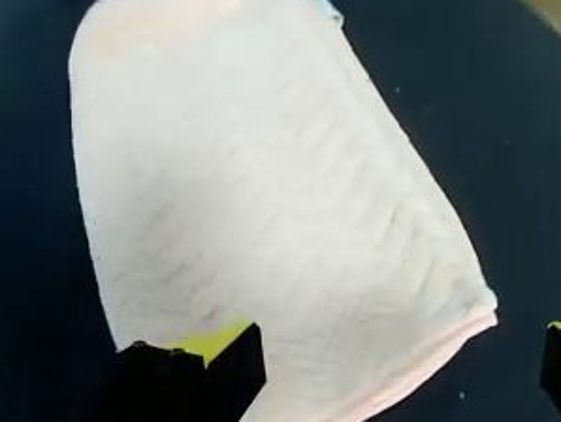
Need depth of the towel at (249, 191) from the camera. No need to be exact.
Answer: Around 0.25 m
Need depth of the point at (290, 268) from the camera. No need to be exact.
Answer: Around 0.22 m
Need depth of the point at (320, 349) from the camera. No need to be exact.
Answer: Around 0.20 m
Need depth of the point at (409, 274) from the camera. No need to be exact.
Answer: Around 0.20 m
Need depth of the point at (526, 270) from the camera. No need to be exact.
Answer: Around 0.20 m
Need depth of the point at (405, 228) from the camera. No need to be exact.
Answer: Around 0.22 m
